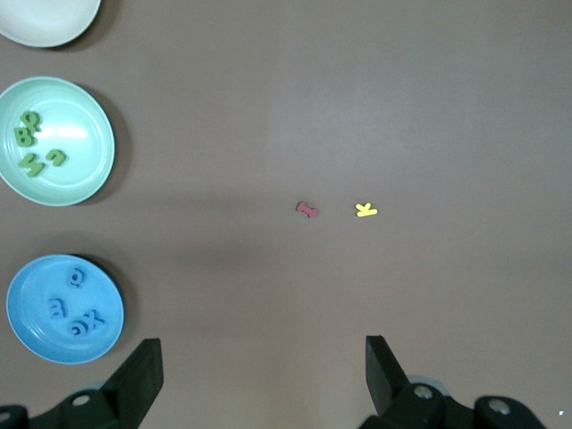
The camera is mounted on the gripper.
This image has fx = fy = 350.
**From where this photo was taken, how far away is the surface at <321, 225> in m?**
0.584 m.

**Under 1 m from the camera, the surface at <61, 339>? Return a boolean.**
True

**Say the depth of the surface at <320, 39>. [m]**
0.535 m.

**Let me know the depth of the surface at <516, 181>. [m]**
0.571 m.

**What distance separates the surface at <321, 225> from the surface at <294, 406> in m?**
0.348 m.

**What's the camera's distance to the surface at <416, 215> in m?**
0.581 m.

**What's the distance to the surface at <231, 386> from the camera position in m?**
0.636 m.

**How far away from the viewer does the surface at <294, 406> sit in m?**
0.643 m.

